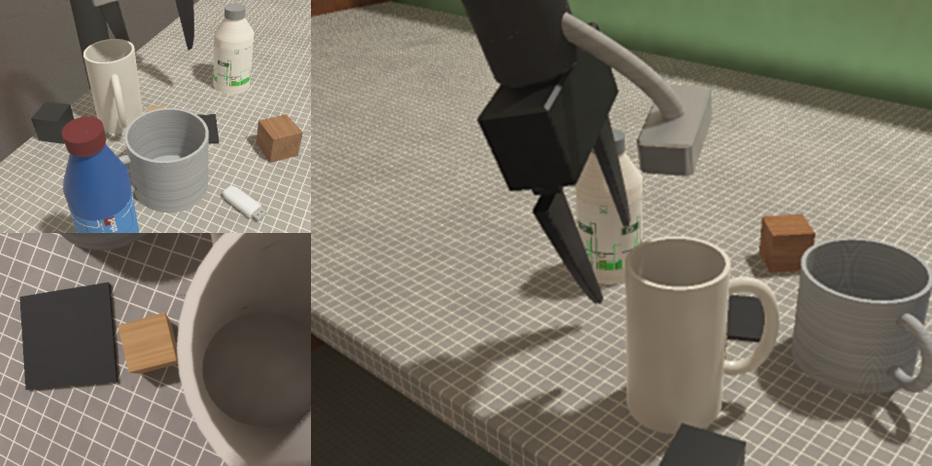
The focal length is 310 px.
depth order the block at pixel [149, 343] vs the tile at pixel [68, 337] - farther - the tile
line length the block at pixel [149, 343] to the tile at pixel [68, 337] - 6 cm
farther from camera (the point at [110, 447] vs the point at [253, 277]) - the point at [110, 447]
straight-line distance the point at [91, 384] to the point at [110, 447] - 4 cm
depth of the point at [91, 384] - 19 cm
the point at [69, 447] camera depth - 19 cm
